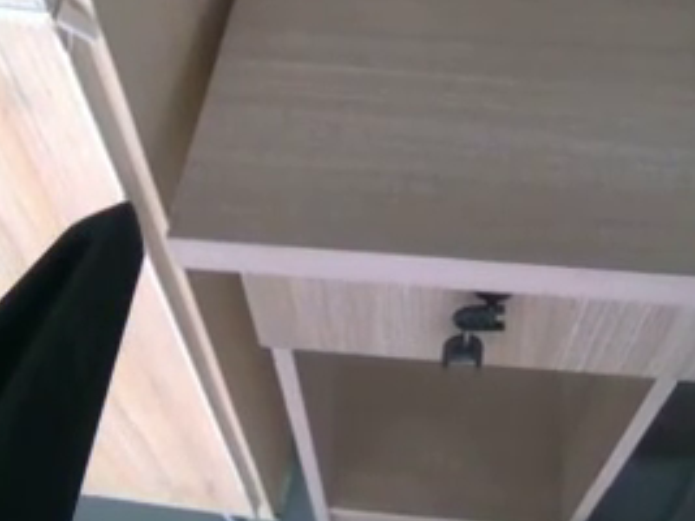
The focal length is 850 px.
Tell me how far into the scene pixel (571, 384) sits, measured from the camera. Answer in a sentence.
The distance from the camera to pixel (571, 384) is 0.916 meters.
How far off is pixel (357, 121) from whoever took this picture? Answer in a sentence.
The picture puts pixel (357, 121) at a depth of 0.481 meters.
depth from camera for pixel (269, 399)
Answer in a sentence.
Relative to the camera, pixel (269, 399) sits at a depth of 0.867 meters.
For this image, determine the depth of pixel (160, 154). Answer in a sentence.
The picture puts pixel (160, 154) at a depth of 0.499 meters.
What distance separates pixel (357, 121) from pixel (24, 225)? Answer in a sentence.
As the crow flies, pixel (357, 121) to pixel (24, 225) is 0.208 meters.
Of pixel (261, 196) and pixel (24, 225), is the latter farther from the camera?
yep
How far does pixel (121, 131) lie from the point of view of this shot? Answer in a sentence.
Relative to the camera, pixel (121, 131) sits at a depth of 0.459 meters.
